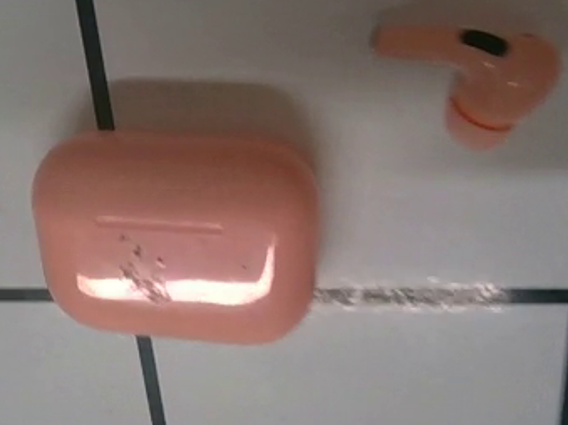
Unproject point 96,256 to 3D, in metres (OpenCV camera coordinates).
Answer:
(-0.038, 0.009, 0.131)

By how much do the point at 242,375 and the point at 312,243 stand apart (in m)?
0.046

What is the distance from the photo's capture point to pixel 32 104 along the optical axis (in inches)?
5.63

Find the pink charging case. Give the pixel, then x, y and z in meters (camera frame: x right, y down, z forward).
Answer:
[175, 238], at (-0.021, 0.005, 0.126)

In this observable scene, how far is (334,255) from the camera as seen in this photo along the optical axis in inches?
5.78

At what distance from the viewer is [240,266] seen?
0.127 metres

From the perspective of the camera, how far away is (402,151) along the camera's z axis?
0.137 meters

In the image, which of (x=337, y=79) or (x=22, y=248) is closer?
(x=337, y=79)

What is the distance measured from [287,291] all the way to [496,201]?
0.046m

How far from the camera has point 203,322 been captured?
135mm

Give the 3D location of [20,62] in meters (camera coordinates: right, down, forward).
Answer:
(-0.057, -0.032, 0.140)

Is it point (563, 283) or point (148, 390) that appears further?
point (148, 390)

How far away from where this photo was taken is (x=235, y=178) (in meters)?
0.124

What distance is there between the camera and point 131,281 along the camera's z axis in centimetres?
13.1

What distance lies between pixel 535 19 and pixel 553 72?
0.013 metres

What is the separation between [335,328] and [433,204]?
3.7 centimetres

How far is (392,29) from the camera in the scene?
0.413 feet
